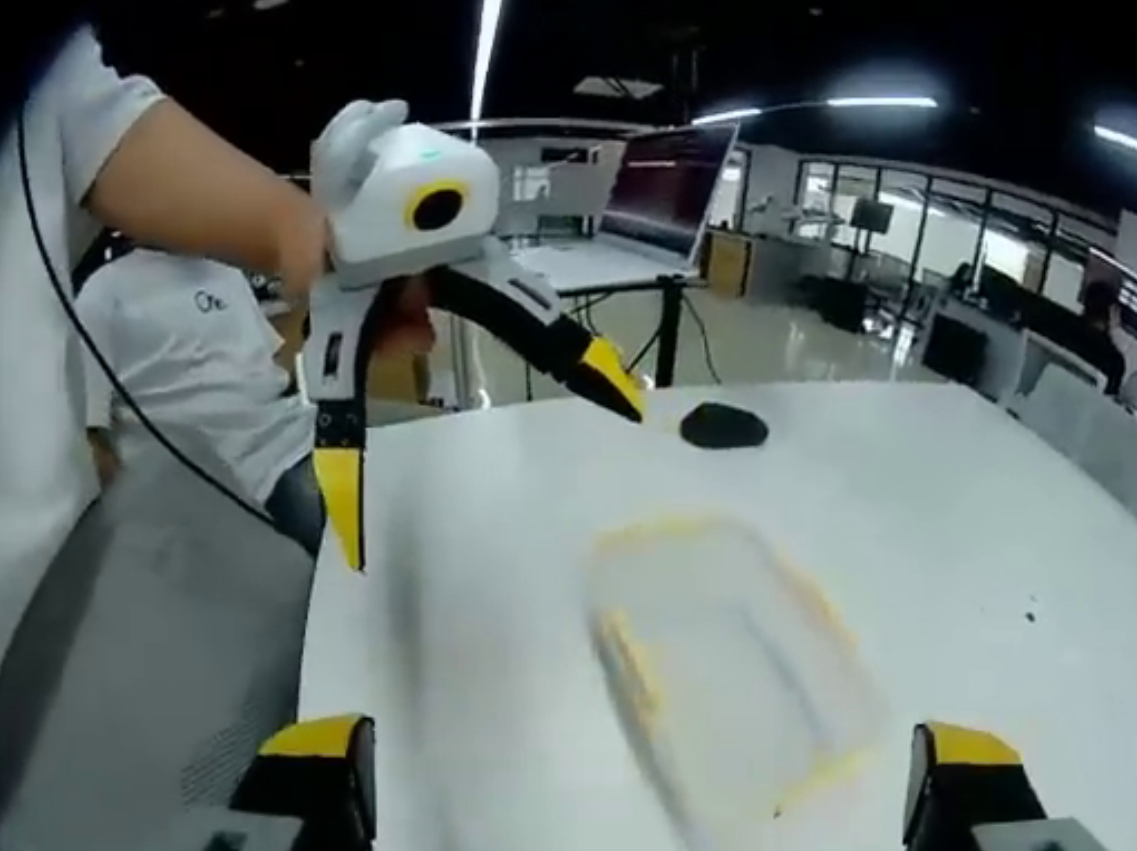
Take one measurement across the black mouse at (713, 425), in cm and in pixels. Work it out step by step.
Real size ~ 9.5 cm
Edge pixels: (683, 421), (764, 434)
Size in the image = sqrt((764 - 683)**2 + (434 - 421)**2) = 82 px
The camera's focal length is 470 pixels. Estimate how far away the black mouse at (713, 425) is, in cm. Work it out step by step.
Depth = focal length * real size / size in the image = 470 * 9.5 / 82 = 54.5 cm
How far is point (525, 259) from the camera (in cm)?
68.4
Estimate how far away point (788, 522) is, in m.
0.42
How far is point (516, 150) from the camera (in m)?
4.06
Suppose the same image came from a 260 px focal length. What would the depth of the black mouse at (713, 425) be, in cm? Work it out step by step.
Depth = focal length * real size / size in the image = 260 * 9.5 / 82 = 30.1 cm
